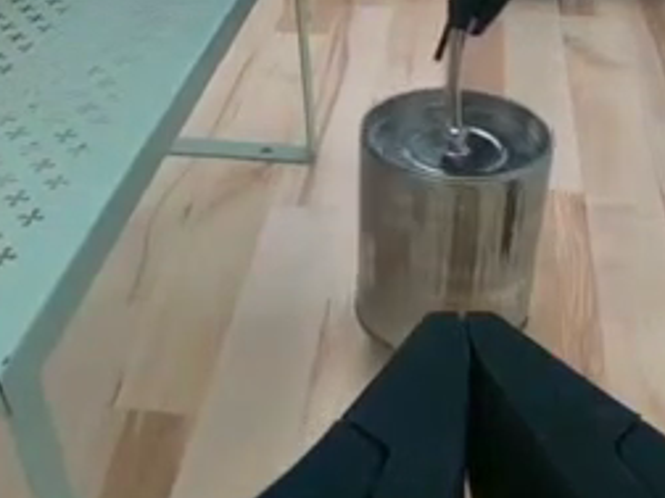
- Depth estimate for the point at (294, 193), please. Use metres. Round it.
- Somewhere near 0.49 m.
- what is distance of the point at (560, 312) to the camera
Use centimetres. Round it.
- Around 41 cm.
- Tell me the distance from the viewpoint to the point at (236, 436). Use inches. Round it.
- Roughly 14 in.
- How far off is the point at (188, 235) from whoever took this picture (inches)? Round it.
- The point at (188, 235) sits about 18 in away.
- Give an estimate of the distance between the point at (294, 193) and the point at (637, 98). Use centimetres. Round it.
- About 24 cm.
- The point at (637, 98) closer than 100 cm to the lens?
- Yes.
